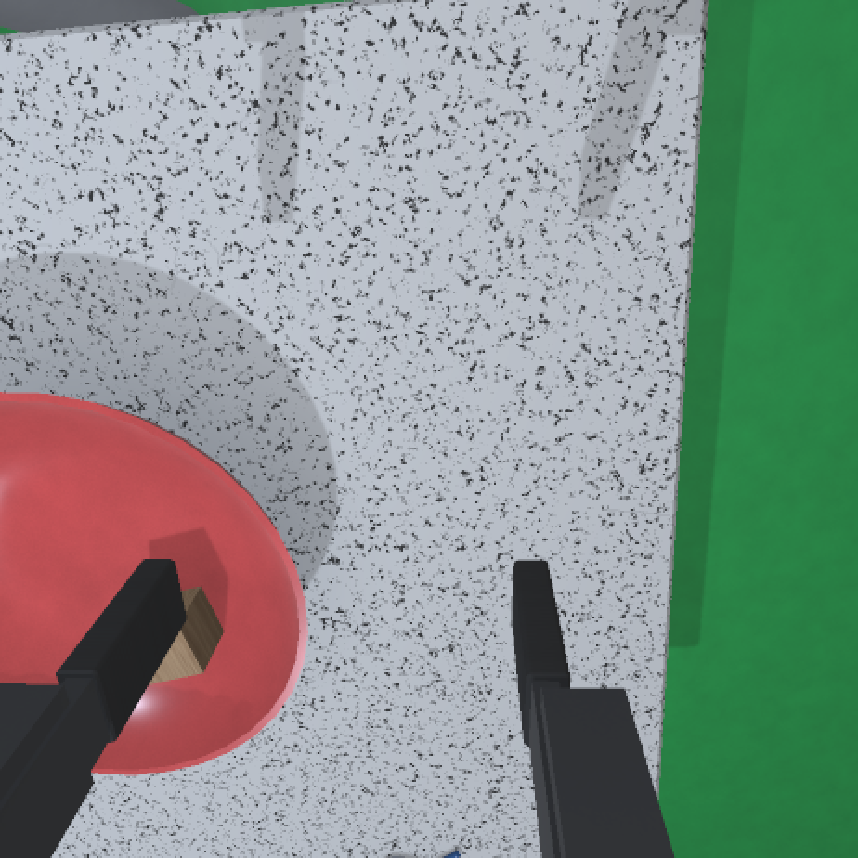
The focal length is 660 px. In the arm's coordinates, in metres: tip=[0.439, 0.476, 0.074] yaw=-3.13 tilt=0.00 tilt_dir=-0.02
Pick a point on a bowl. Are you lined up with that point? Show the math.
Bowl: pixel (47, 548)
Where the gripper would land: (383, 449)
Gap right in the picture ≈ -0.137 m
Gap up in the picture ≈ -0.042 m
Picture right, in the arm's axes = (cos(yaw), sin(yaw)) = (cos(-3.13), sin(-3.13)) = (-1.000, -0.012)
Picture up, in the arm's axes = (-sin(yaw), cos(yaw)) = (0.012, -1.000)
Move = gap right × picture right + gap up × picture up = -0.137 × (-1.000, -0.012) + (-0.042) × (0.012, -1.000) = (0.136, 0.044) m
Target = tip + move = (0.439, 0.476) + (0.136, 0.044) = (0.575, 0.520) m
Length of the move = √(0.136² + 0.044²) = 0.143 m
Lined up (within 0.02 m)? 0.143 ≥ 0.02, so no
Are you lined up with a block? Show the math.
Block: pixel (192, 639)
Where the gripper would land: (383, 449)
Gap right in the picture ≈ -0.073 m
Gap up in the picture ≈ -0.067 m
Picture right, in the arm's axes = (cos(yaw), sin(yaw)) = (cos(-3.13), sin(-3.13)) = (-1.000, -0.012)
Picture up, in the arm's axes = (-sin(yaw), cos(yaw)) = (0.012, -1.000)
Move = gap right × picture right + gap up × picture up = -0.073 × (-1.000, -0.012) + (-0.067) × (0.012, -1.000) = (0.072, 0.068) m
Target = tip + move = (0.439, 0.476) + (0.072, 0.068) = (0.511, 0.544) m
Length of the move = √(0.072² + 0.068²) = 0.099 m
Lined up (within 0.02 m)? 0.099 ≥ 0.02, so no
